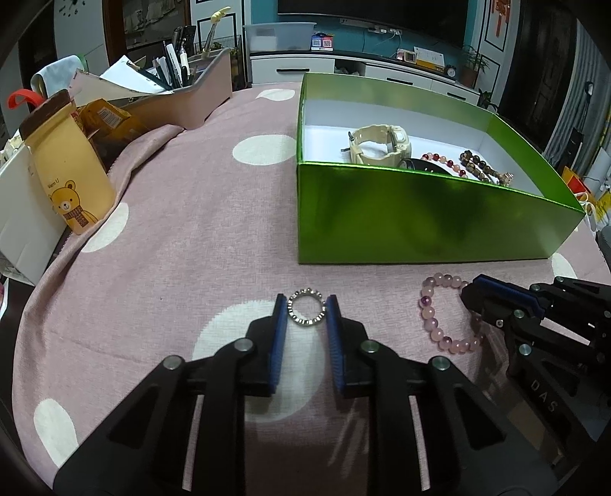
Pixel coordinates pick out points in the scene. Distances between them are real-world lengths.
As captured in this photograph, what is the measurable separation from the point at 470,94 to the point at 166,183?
95.34 inches

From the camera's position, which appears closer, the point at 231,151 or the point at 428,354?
the point at 428,354

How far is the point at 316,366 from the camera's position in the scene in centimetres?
10.9

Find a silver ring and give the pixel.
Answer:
[306, 314]

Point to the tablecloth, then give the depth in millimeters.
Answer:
(191, 229), 162 millimeters

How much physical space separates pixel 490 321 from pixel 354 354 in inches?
3.72

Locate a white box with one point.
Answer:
[23, 214]

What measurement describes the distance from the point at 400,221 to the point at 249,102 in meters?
0.338

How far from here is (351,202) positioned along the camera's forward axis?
10.5cm

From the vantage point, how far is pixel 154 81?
0.203 meters

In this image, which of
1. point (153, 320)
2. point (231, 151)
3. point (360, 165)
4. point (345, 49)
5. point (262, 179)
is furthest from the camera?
point (345, 49)

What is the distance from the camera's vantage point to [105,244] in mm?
150

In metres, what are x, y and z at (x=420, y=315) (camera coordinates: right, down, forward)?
(0.069, 0.045, 0.125)

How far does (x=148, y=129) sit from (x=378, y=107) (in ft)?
1.036

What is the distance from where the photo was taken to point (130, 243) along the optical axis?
15.2 centimetres

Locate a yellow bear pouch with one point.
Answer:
(69, 179)

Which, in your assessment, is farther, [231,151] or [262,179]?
[231,151]

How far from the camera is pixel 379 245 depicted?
0.429ft

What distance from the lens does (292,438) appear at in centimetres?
8.3

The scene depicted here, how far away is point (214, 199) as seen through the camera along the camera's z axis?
0.601 ft

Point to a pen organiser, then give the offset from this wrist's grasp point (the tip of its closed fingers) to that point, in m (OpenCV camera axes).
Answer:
(183, 92), offset (-0.158, -0.230, 0.099)

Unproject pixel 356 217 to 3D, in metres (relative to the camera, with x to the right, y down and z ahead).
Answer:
(0.025, -0.012, 0.112)
